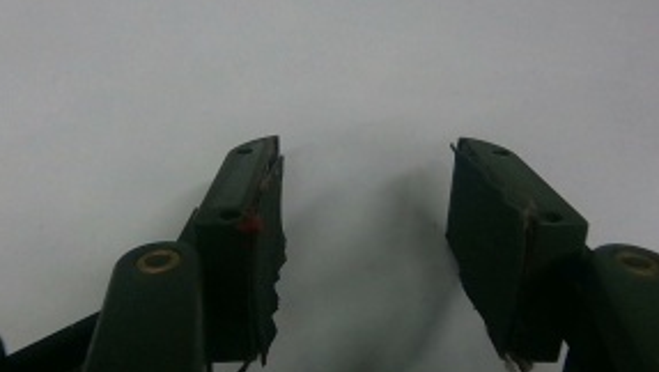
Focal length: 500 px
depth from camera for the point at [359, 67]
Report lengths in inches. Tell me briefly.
About 5.6 inches.
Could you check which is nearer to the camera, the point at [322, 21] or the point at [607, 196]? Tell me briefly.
Looks like the point at [607, 196].
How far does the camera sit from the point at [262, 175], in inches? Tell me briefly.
Close to 3.4 inches.
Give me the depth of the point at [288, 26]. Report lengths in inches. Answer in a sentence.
I'd estimate 5.9 inches.
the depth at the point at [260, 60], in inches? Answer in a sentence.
The camera is 5.7 inches from the point at [260, 60].
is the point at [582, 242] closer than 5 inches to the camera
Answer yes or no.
yes
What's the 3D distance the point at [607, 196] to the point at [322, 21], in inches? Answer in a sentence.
That's roughly 3.6 inches.
